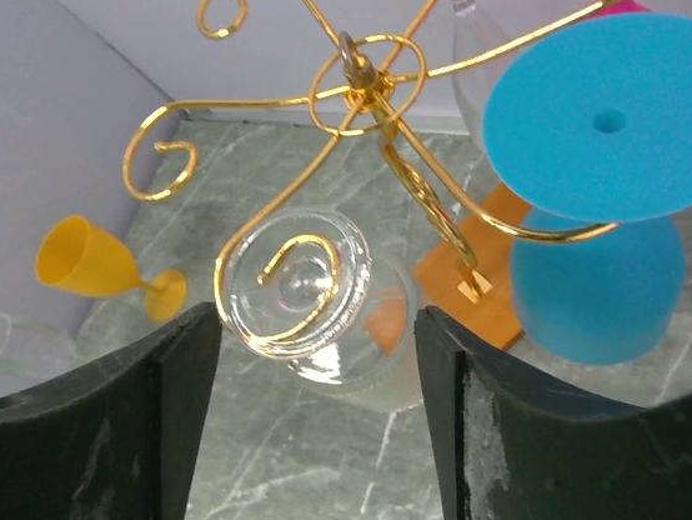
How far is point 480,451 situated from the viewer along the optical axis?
0.092 meters

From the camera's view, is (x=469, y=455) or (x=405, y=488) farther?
(x=405, y=488)

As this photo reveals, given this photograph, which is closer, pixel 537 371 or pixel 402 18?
pixel 537 371

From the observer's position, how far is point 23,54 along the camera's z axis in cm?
61.5

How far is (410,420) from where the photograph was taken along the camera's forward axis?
1.562 feet

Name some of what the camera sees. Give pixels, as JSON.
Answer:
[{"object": "yellow glass", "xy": [84, 258]}, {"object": "blue glass", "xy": [602, 120]}, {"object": "clear wine glass", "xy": [296, 285]}]

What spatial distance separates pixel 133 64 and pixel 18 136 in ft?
0.685

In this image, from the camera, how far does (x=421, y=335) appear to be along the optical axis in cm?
14.6

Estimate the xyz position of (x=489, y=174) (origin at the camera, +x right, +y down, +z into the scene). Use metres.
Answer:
(0.156, -0.094, 0.538)

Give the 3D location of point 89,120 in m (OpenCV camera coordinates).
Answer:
(-0.377, -0.204, 0.705)

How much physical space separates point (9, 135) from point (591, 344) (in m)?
0.701

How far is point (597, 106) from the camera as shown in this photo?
0.498 ft

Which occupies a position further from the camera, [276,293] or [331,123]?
[331,123]

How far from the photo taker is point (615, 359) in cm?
25.6

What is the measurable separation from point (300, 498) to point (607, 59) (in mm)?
471

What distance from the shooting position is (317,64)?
0.592 meters

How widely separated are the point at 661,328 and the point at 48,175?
72.7cm

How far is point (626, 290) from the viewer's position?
0.209m
